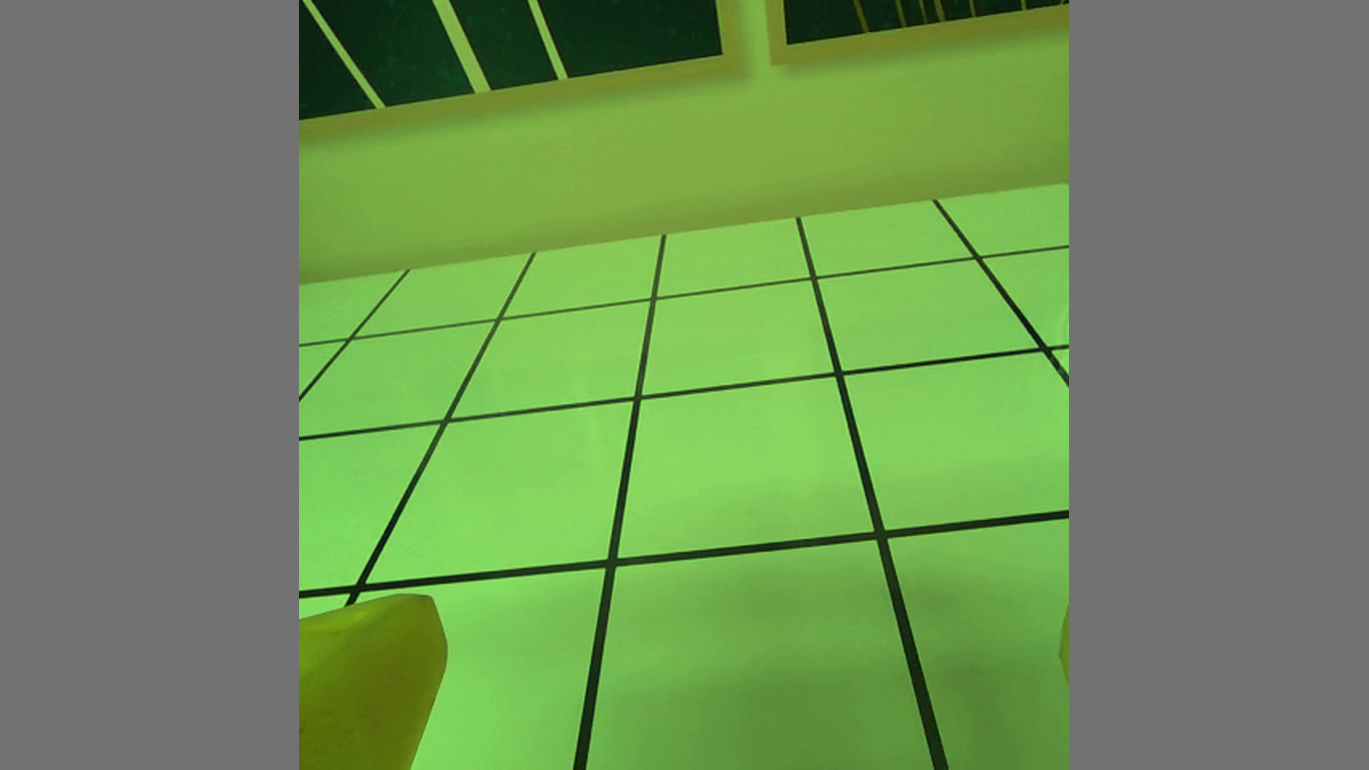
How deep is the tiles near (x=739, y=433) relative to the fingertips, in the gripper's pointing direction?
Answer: The tiles near (x=739, y=433): 7.0 in.
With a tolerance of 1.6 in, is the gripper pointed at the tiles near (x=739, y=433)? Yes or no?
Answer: No
